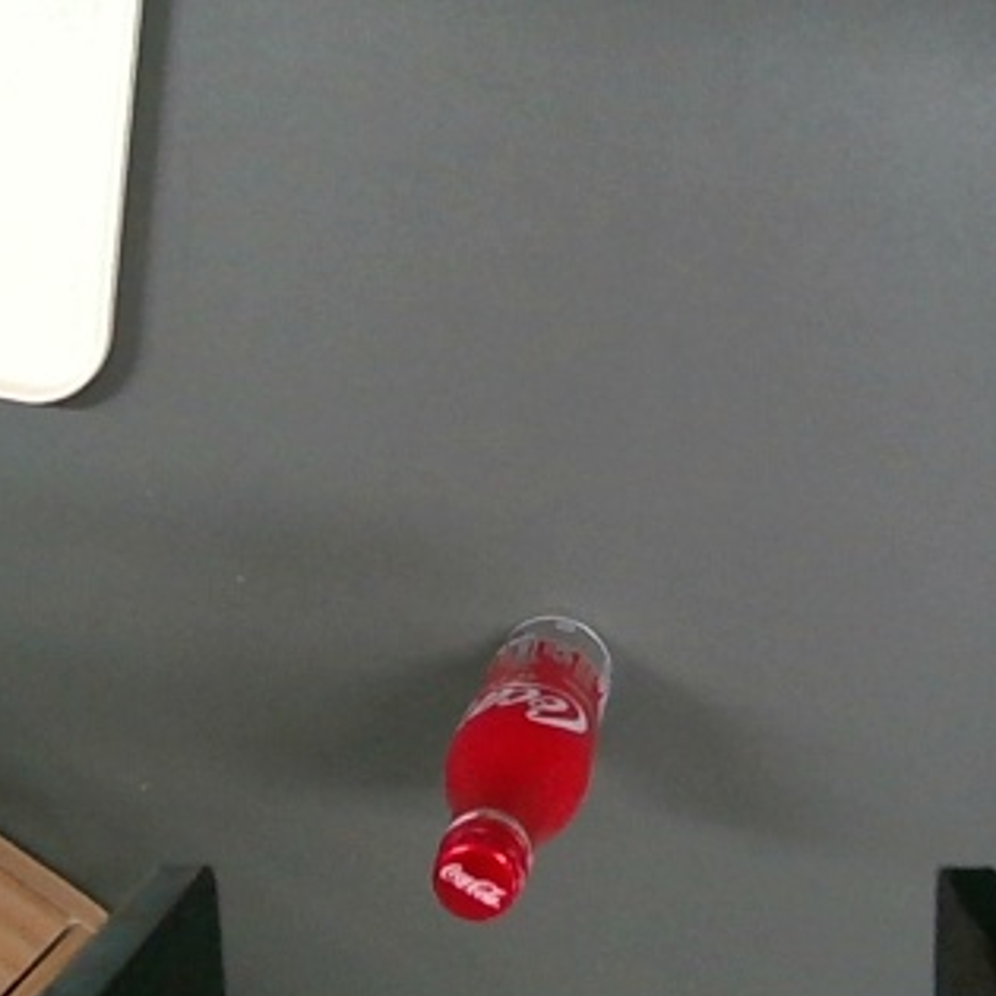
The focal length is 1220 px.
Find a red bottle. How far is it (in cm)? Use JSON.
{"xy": [516, 773], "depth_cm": 41.7}
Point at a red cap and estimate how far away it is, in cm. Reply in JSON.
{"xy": [482, 855], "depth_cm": 37.9}
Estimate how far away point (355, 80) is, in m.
0.511
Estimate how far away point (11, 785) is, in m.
0.578
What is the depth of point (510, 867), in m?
0.381
